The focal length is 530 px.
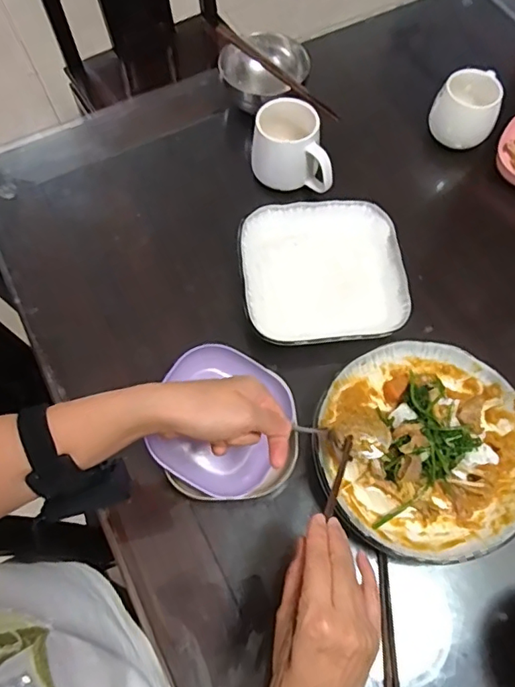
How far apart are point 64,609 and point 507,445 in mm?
445

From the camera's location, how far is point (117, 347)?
649 millimetres

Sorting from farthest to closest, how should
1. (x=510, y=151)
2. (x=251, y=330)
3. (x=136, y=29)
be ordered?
(x=136, y=29)
(x=510, y=151)
(x=251, y=330)

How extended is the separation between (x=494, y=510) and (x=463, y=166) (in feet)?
1.66

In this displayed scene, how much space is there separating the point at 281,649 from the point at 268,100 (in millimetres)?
637

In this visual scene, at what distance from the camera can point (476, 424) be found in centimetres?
54.8

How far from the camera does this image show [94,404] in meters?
0.39

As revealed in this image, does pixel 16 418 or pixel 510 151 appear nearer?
pixel 16 418

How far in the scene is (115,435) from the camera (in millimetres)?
392

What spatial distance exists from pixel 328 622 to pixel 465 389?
32.4 cm

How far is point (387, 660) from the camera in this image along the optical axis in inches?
19.93

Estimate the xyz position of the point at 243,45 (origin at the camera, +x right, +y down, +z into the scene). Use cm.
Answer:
(-2.1, -43.3, 76.5)

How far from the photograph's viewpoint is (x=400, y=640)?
0.52 metres

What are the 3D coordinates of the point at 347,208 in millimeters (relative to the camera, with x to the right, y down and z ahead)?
(116, -176, 685)

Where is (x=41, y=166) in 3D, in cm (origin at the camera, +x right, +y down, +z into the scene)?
(-30.9, -25.4, 75.6)

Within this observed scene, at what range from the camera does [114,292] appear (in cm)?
67.6

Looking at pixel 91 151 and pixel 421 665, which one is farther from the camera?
pixel 91 151

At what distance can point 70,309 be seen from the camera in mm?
664

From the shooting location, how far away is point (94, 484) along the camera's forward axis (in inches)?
16.62

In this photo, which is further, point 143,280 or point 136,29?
point 136,29

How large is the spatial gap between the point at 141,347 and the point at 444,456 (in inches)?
14.50

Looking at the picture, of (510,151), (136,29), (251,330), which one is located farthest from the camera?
(136,29)

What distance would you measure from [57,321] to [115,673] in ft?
1.42
